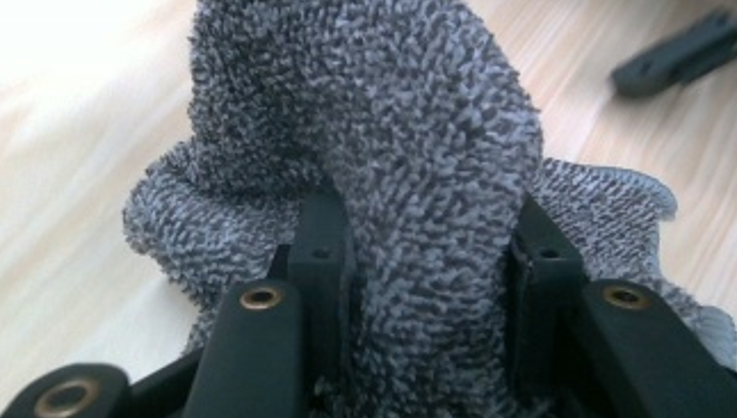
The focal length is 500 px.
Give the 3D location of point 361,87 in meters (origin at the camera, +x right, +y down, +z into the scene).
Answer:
(-0.001, -0.021, 0.084)

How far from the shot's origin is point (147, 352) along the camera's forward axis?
0.431ft

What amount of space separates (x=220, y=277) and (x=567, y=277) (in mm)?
65

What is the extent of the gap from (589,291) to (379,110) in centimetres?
4.3

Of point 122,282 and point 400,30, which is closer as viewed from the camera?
point 400,30

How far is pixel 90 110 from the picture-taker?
0.521ft

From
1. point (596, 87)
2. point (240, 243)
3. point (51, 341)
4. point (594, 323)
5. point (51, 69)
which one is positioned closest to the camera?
point (594, 323)

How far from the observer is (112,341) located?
131 mm

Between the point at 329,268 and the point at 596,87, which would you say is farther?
the point at 596,87

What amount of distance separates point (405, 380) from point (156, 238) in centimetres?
6.5

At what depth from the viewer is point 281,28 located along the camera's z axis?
0.285 feet

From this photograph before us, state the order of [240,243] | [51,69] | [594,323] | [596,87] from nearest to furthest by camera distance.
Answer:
1. [594,323]
2. [240,243]
3. [51,69]
4. [596,87]

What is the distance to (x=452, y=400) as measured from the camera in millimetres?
81

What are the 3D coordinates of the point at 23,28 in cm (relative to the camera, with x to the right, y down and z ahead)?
(-12.1, -6.3, 16.9)

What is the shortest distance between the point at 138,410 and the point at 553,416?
6.2 centimetres

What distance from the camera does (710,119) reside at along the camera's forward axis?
0.199 metres

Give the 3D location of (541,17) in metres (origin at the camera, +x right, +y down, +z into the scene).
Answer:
(0.075, -0.083, 0.211)

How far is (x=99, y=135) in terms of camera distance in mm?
156

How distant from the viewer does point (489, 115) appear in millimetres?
79

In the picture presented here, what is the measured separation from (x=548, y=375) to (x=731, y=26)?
0.156 meters

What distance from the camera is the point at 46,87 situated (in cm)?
16.0

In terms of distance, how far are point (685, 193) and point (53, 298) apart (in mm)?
209
